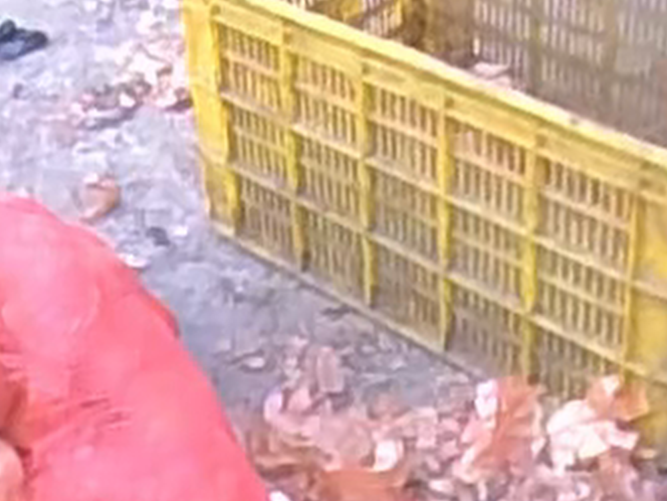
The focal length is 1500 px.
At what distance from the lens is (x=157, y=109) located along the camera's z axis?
5.066 ft

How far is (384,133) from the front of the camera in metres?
1.166

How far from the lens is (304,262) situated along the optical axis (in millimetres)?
1324

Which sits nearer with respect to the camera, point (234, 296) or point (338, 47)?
point (338, 47)

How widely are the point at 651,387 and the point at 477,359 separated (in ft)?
0.535

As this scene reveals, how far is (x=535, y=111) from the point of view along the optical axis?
1039 mm

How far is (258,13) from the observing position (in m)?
1.191

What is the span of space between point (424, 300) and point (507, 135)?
0.679 ft

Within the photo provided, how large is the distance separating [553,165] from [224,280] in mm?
397

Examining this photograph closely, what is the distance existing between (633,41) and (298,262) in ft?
1.237

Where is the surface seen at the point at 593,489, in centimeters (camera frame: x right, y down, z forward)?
(18.6, 17.1, 110.2)

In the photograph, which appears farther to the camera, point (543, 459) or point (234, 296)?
point (234, 296)

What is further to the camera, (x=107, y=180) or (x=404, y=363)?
(x=107, y=180)

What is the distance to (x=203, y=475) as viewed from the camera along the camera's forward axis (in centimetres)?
96.0

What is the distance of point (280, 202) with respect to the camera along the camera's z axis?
1.311m

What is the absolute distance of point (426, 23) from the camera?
1509 millimetres

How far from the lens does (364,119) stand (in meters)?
1.169

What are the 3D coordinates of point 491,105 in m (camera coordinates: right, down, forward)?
(0.110, -0.101, 1.061)

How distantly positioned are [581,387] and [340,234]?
25.4cm

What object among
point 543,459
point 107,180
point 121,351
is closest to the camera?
point 121,351

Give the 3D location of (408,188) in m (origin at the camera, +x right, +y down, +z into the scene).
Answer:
(0.059, -0.049, 1.186)

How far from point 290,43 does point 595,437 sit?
378 mm

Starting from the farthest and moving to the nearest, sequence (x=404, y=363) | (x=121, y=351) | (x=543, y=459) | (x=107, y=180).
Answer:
(x=107, y=180)
(x=404, y=363)
(x=543, y=459)
(x=121, y=351)
